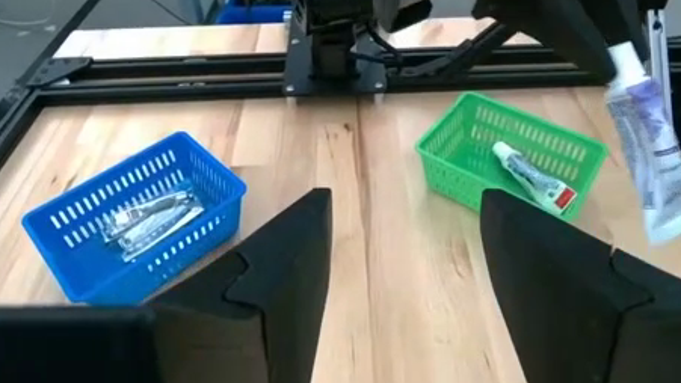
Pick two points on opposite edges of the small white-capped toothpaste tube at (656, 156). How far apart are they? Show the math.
Physical size ≈ 10.0 cm
Endpoints: (621, 43), (680, 234)
Size in the image = sqrt((680 - 621)^2 + (234 - 43)^2) = 200 px
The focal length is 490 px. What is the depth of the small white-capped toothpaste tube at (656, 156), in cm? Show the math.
Distance from the camera = focal length * physical size / size in the image = 490 * 10.0 / 200 = 24.5 cm
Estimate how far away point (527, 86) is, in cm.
62.4
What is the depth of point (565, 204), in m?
0.451
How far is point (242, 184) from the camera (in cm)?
42.5
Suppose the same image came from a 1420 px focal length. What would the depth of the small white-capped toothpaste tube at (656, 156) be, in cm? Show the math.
Distance from the camera = focal length * physical size / size in the image = 1420 * 10.0 / 200 = 71.0 cm
